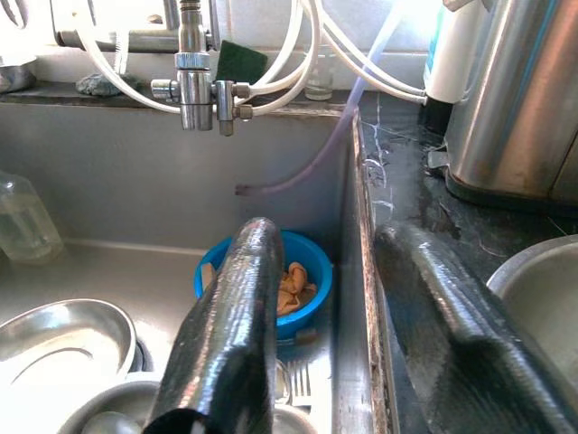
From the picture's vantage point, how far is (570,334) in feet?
0.394

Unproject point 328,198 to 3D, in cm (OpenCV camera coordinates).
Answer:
(4.7, -2.0, 45.2)

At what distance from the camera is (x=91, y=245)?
56.8cm

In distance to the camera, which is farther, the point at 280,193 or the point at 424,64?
the point at 280,193

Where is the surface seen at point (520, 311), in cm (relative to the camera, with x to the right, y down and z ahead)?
(8.1, 3.4, 12.6)

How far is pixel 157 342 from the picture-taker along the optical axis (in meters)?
0.432

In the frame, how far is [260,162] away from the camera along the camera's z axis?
44.5 centimetres

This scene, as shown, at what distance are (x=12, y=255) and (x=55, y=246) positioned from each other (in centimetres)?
6.4

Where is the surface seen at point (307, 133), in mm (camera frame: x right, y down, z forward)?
(19, -92, 408)

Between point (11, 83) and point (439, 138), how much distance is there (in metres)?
0.506

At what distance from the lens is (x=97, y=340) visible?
1.336 feet

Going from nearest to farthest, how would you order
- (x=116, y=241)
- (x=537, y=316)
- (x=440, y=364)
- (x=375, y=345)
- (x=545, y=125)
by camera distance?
1. (x=440, y=364)
2. (x=537, y=316)
3. (x=375, y=345)
4. (x=545, y=125)
5. (x=116, y=241)

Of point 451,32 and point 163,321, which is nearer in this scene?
point 451,32

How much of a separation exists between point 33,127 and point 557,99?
21.75 inches

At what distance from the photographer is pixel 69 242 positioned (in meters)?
0.570

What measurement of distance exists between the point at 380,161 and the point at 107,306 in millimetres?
354

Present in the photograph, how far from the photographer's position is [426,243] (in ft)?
0.258

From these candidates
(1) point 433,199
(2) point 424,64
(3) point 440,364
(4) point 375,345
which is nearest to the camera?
(3) point 440,364

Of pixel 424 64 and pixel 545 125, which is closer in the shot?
pixel 545 125

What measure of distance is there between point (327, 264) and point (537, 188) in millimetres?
270

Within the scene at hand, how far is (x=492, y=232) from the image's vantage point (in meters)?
0.203

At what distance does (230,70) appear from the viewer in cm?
42.3
